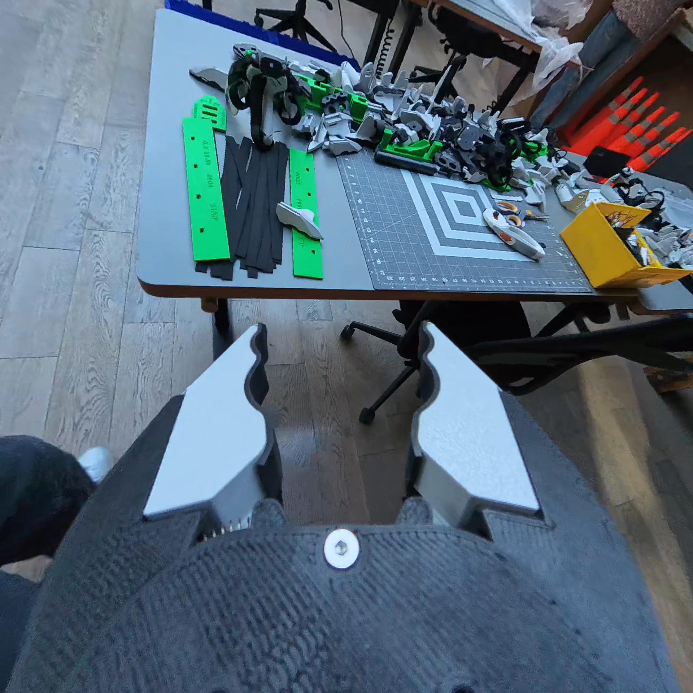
What margin of depth does pixel x=37, y=158 have over pixel x=561, y=325?
0.243 m
For pixel x=532, y=46 and pixel x=156, y=149, which is farther from the camera?
Pixel x=532, y=46
Please report the distance between the lens and pixel x=441, y=270.
0.585 m
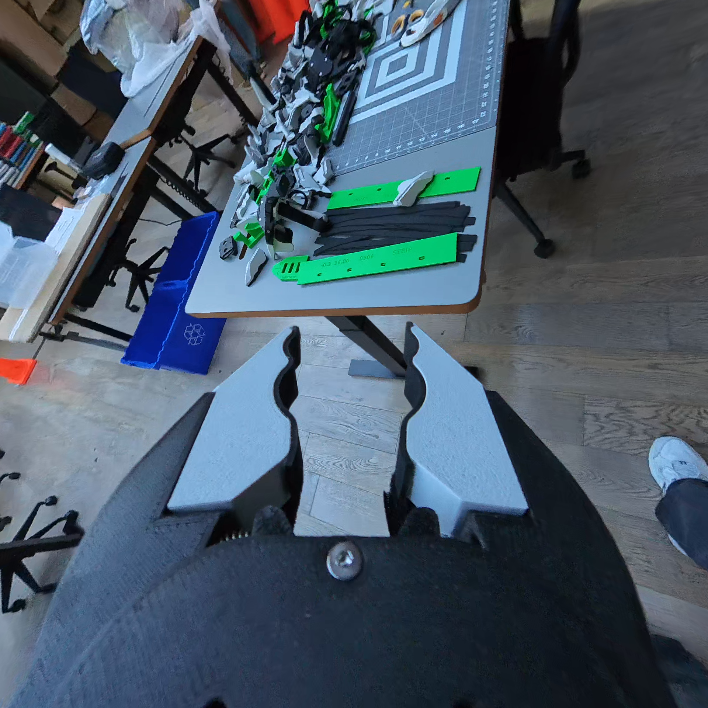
What margin of depth does pixel x=97, y=429 have over pixel x=299, y=424?
0.825 m
For pixel x=220, y=511 and pixel x=176, y=358, which is farther from the camera?
Pixel x=176, y=358
Please report the distance between the lens and pixel x=214, y=453.
0.073 m
